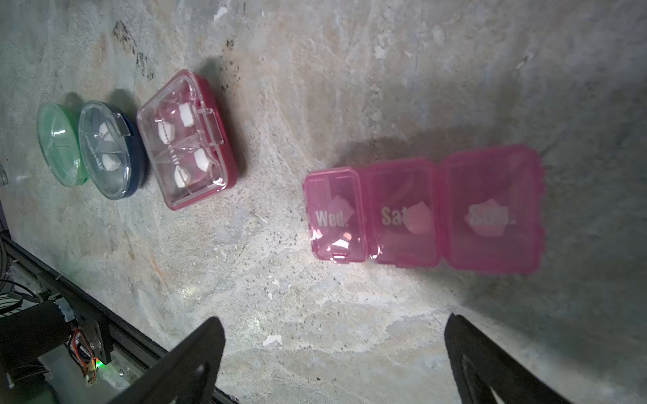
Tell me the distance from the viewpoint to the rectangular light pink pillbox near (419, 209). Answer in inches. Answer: Close to 3.6 inches.
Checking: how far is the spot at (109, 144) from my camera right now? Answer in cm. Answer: Looks like 18.2 centimeters.
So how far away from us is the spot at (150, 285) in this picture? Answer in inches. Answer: 9.2 inches or so.
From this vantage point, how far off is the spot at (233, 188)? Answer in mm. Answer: Depth: 156 millimeters.
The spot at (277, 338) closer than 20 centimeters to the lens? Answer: yes
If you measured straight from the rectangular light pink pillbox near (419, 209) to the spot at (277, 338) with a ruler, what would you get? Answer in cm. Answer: Roughly 13.8 centimeters in a straight line.
